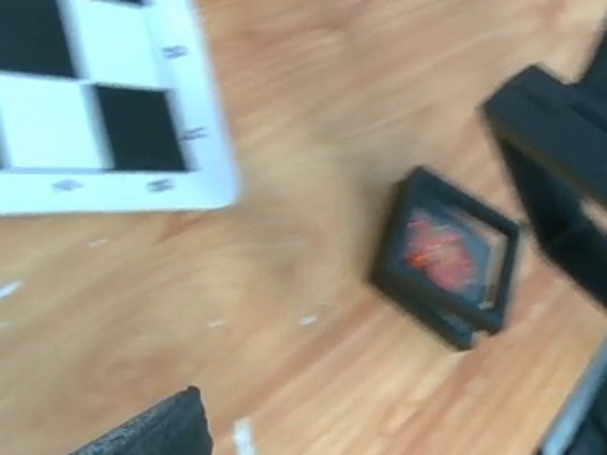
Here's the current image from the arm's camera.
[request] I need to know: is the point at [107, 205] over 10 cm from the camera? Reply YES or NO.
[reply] YES
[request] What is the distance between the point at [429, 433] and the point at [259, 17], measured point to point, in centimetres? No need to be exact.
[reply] 22 cm
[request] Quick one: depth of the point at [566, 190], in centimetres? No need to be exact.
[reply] 23 cm
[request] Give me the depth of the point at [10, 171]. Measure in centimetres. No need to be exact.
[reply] 30 cm
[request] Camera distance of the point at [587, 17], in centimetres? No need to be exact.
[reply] 64 cm
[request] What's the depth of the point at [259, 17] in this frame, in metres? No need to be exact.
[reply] 0.41 m
